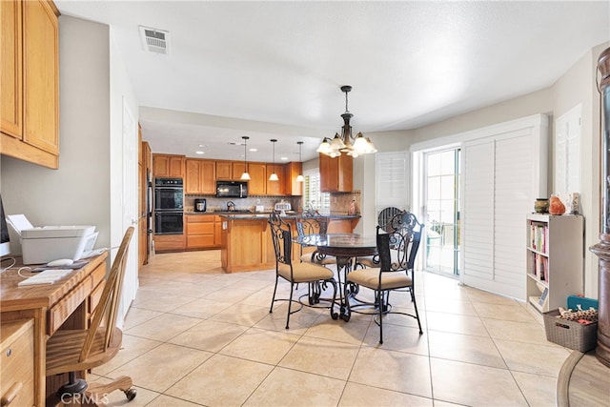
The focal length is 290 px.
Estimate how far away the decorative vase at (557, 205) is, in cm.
273.6
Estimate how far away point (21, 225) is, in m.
1.755
